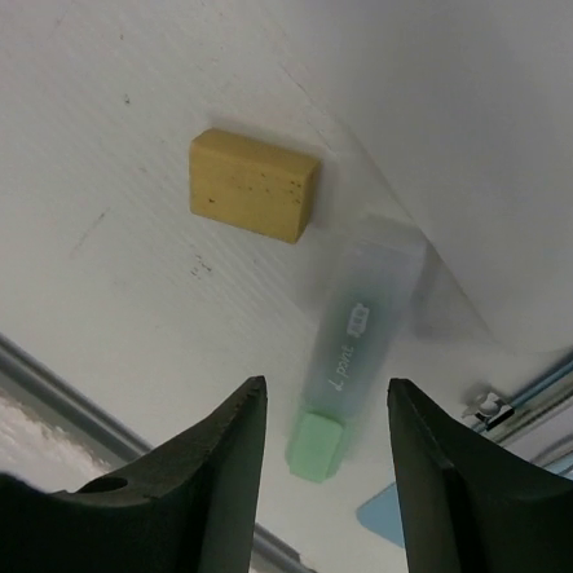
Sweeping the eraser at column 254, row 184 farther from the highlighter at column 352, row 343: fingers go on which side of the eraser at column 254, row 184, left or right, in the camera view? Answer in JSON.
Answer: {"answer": "right"}
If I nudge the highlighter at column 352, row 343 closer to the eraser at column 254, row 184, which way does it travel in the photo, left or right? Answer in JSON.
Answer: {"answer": "left"}
